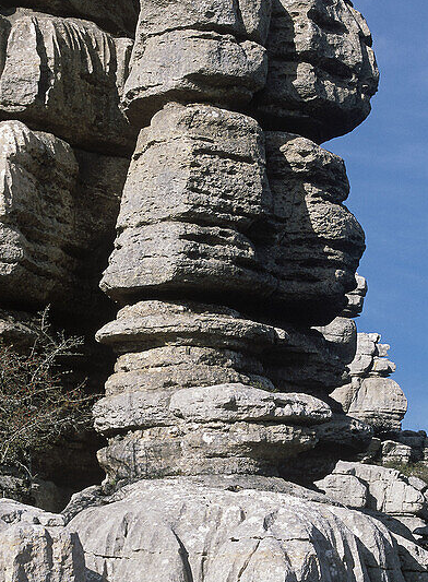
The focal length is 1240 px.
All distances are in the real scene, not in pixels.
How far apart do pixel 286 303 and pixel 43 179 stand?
18.5ft

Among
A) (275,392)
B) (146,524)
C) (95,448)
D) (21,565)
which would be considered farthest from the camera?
(95,448)

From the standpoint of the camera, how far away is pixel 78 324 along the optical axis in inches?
1053

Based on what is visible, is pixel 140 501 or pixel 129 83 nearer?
pixel 140 501

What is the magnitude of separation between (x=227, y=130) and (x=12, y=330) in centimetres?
585

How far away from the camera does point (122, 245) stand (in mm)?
23755

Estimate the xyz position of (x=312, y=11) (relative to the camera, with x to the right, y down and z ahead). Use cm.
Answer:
(210, -591, 2680)

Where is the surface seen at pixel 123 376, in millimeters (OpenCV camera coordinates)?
(-1701, 1608, 23297)

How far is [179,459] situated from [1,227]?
643 centimetres

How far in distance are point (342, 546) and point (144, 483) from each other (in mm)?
3888

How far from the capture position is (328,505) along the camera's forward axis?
63.4 feet

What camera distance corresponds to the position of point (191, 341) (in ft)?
75.8

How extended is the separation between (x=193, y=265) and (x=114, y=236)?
14.4ft

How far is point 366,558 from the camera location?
60.2 feet

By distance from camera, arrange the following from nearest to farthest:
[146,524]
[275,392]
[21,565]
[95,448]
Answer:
[21,565], [146,524], [275,392], [95,448]

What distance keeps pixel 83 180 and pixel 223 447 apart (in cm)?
805

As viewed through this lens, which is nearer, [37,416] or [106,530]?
[106,530]

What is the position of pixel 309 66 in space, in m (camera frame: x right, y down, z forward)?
(2.00, -4.70, 26.42)

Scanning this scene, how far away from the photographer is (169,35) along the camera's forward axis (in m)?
24.6

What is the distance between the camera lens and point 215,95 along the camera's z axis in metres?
24.4

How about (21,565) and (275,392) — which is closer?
(21,565)

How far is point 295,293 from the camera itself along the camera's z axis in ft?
84.2

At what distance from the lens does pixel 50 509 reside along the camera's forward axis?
933 inches
